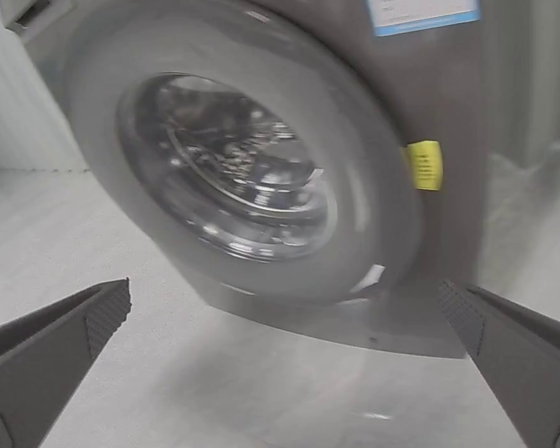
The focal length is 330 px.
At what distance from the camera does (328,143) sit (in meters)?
0.294

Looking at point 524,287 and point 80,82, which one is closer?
point 80,82

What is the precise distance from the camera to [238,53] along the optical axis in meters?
0.252

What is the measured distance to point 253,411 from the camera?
0.668 metres

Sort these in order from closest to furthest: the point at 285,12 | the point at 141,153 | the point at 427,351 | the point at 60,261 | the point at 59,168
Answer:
1. the point at 285,12
2. the point at 141,153
3. the point at 427,351
4. the point at 60,261
5. the point at 59,168

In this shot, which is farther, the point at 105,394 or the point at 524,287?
the point at 105,394

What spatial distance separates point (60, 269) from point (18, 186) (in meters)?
1.522

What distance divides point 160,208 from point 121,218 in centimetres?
93.5

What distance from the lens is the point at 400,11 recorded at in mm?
176

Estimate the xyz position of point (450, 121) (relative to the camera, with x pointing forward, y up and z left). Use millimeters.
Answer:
(228, 71, -130)

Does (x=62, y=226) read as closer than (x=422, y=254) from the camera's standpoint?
No

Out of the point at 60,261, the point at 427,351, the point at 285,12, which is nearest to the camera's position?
the point at 285,12

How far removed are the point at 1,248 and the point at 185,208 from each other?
5.523 ft

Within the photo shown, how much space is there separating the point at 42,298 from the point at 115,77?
1135 millimetres

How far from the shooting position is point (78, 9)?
0.910 feet

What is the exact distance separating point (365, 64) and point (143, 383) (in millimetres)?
855

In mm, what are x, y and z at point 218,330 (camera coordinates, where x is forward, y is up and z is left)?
(831, -265, 147)

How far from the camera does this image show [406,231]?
13.52 inches

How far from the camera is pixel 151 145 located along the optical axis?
0.465 m

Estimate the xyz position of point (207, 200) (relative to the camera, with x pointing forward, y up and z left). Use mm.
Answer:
(534, 36, 117)

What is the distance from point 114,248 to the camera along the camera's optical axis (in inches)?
47.53

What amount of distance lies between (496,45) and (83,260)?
1498 millimetres

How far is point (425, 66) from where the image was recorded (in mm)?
201
